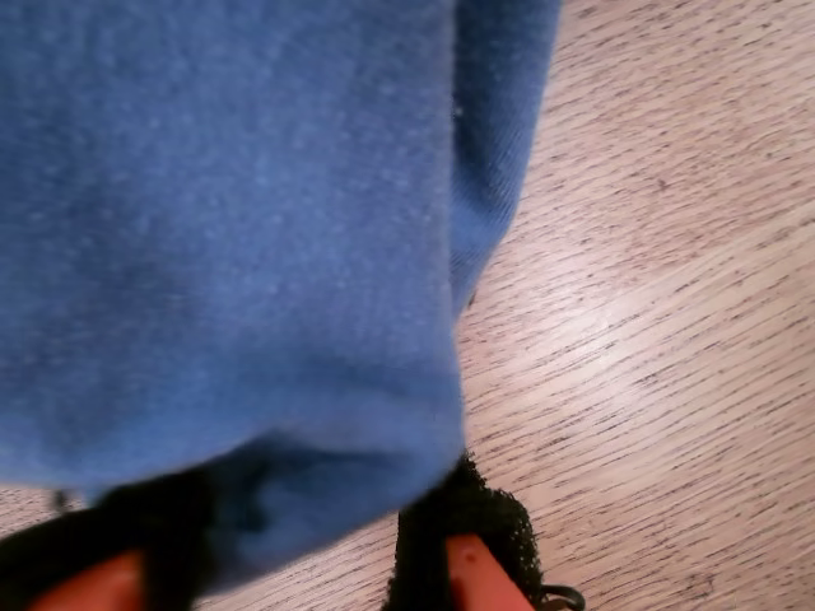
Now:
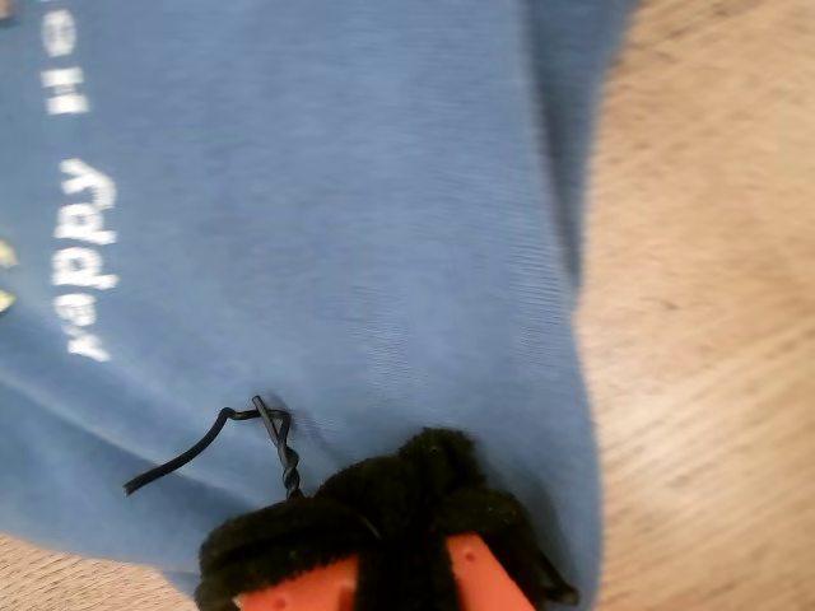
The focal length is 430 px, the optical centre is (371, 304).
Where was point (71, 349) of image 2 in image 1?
out of view
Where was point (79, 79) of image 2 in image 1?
out of view
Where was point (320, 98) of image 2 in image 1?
out of view
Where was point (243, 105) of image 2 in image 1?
out of view
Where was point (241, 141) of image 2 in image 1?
out of view
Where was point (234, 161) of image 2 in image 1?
out of view
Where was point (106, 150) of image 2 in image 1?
out of view
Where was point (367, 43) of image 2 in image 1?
out of view
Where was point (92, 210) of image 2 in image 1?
out of view
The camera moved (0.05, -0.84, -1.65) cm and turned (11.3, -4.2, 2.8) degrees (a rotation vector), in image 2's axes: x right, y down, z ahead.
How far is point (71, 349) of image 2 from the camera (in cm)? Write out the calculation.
Same point in image 1: out of view, so can't triangulate
Estimated depth ≈ 11.5 cm
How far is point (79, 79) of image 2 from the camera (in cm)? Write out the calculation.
Same point in image 1: out of view, so can't triangulate
Estimated depth ≈ 10.4 cm
